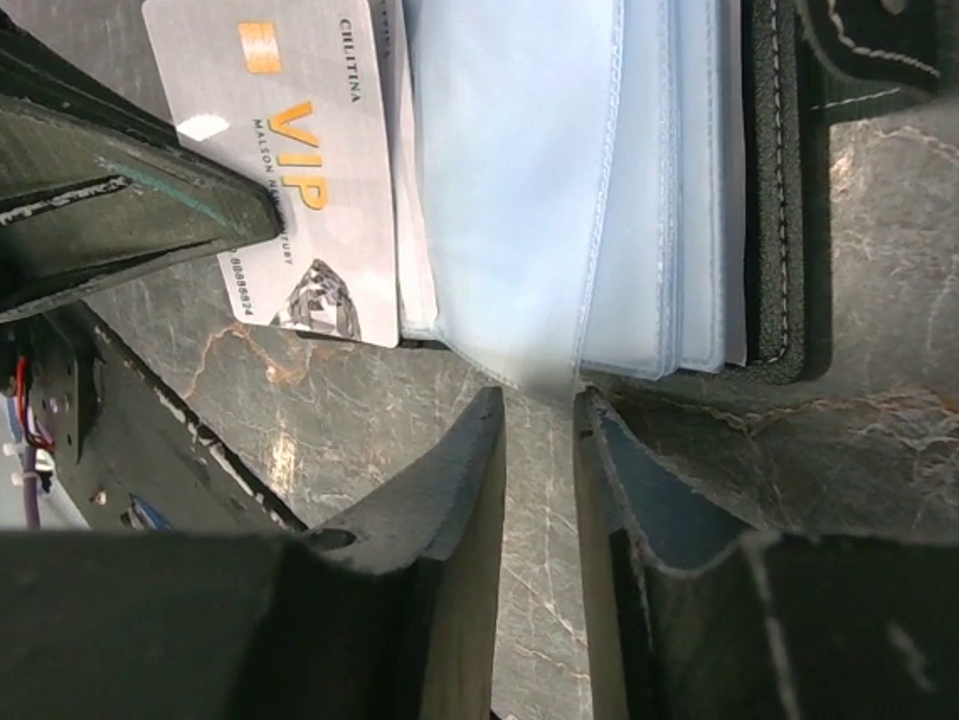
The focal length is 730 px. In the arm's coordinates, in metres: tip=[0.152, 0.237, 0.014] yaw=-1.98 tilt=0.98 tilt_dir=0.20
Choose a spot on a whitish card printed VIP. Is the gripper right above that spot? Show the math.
Whitish card printed VIP: at (264, 56)
Going straight down, the gripper lands at: (540, 399)
Offset right in the image ≈ -0.064 m
Offset up in the image ≈ 0.074 m
Image right, in the arm's axes = (cos(yaw), sin(yaw)) = (cos(-1.98), sin(-1.98)) = (-0.398, -0.917)
Image up, in the arm's axes = (-sin(yaw), cos(yaw)) = (0.917, -0.398)
Move = offset right · image right + offset up · image up = -0.064 · (-0.398, -0.917) + 0.074 · (0.917, -0.398) = (0.093, 0.029) m
Target = tip + move = (0.152, 0.237) + (0.093, 0.029) = (0.245, 0.266) m
Distance to move = √(0.093² + 0.029²) = 0.097 m
Lined up (within 0.02 m)? 0.097 ≥ 0.02, so no
